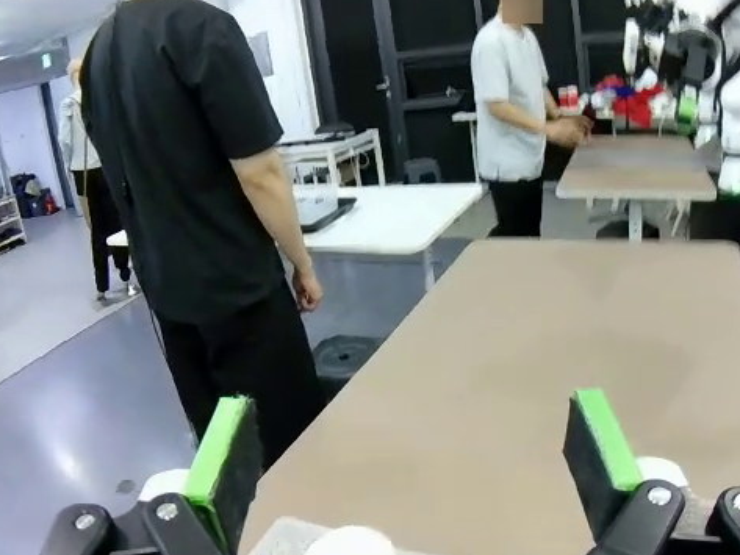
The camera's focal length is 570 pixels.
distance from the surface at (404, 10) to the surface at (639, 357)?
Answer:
~5000 mm
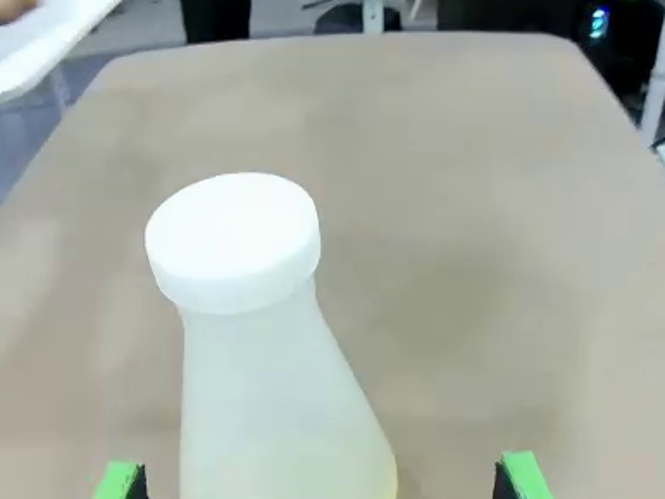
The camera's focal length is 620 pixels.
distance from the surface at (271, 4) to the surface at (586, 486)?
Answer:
~3653 mm
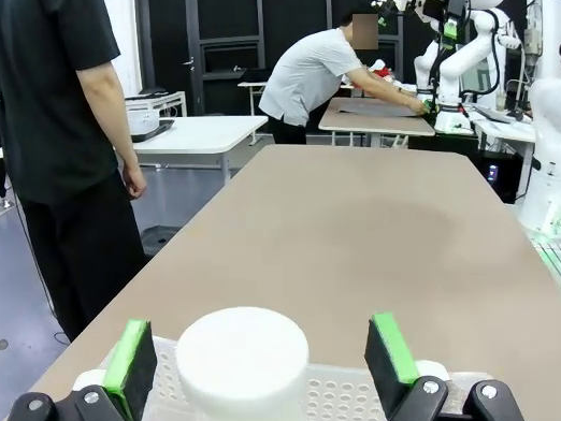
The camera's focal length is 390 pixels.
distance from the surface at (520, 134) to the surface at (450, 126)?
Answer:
~408 mm
